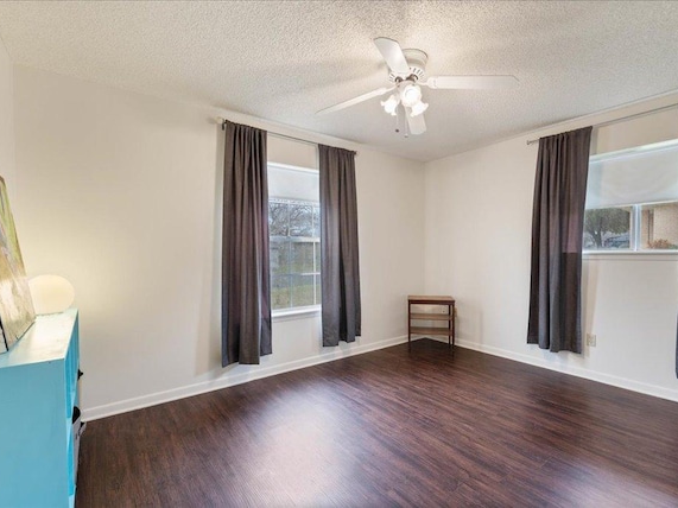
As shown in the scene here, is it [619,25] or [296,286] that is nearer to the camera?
[619,25]

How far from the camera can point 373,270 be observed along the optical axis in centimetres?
436

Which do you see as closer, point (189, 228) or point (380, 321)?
point (189, 228)

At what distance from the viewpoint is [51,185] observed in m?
2.44

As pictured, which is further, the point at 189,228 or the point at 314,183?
the point at 314,183

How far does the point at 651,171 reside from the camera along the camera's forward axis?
9.63 ft

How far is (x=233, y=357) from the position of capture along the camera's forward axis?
3.12m

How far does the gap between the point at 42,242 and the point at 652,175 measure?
16.7ft

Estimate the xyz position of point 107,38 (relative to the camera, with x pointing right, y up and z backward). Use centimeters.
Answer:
(-146, 136, -208)

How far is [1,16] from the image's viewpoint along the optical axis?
186 centimetres

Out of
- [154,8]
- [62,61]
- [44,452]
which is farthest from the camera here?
[62,61]

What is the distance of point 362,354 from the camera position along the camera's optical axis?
13.6 ft

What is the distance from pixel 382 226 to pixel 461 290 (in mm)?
1402

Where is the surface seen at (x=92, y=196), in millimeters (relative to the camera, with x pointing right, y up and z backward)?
(-1928, 449, -2572)

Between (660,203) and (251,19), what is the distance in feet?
12.0

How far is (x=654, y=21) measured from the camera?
73.7 inches

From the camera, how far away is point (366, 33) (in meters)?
2.01

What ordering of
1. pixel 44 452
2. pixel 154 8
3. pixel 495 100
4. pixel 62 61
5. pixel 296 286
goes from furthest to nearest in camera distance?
pixel 296 286, pixel 495 100, pixel 62 61, pixel 154 8, pixel 44 452

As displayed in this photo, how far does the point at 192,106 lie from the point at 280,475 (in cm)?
304

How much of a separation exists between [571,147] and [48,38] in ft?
14.3

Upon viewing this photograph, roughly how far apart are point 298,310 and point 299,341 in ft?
1.13

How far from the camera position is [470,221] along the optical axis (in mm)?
4347

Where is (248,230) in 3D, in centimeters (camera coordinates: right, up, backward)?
(-86, 22, -314)
